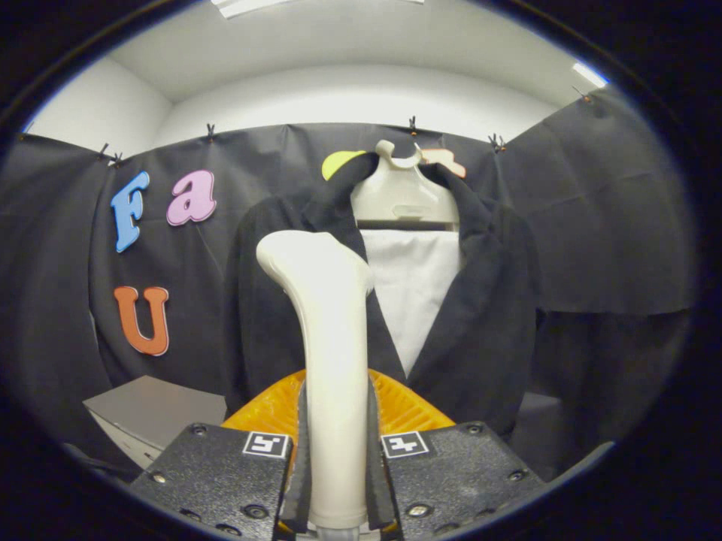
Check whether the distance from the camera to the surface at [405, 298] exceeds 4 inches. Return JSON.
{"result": true}
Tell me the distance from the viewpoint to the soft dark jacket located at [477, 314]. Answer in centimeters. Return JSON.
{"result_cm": 23.5}
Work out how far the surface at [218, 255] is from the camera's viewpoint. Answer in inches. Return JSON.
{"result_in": 25.5}
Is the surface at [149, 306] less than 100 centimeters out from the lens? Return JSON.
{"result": true}
